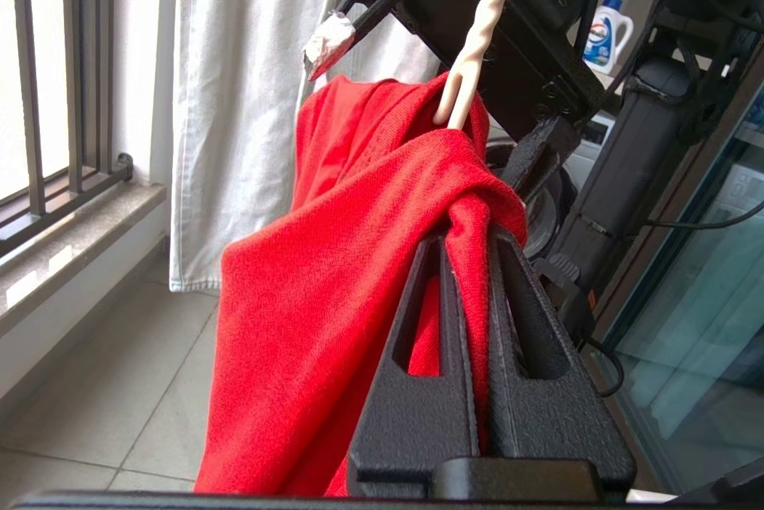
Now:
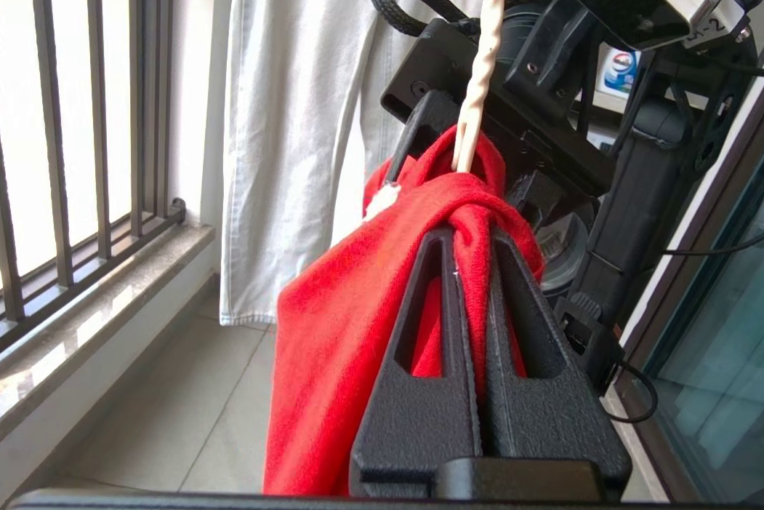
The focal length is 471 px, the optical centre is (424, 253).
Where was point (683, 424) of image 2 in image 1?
[637, 396]
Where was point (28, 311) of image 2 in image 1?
out of view
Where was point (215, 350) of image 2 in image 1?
[165, 317]
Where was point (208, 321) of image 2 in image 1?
[157, 287]
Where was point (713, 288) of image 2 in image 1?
[672, 266]
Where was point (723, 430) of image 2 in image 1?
[674, 402]
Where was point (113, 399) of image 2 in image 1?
[51, 367]
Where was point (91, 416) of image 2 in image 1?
[25, 386]
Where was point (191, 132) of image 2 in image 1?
[138, 81]
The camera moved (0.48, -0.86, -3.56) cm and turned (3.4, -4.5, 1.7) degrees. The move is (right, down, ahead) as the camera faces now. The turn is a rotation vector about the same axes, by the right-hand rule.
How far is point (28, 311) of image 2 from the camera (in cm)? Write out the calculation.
Match in image 1: out of view, so can't triangulate
Estimated depth ≈ 86.5 cm
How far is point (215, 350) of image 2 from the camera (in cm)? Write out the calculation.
Match in image 1: (165, 317)
Lens distortion: small
Without the rotation = (165, 317) rotated by (-3.4, 4.5, -1.7) degrees = (211, 350)
Shift in x = 211 − 215 = -4 px, too small to triangulate
Estimated depth ≈ 130.4 cm
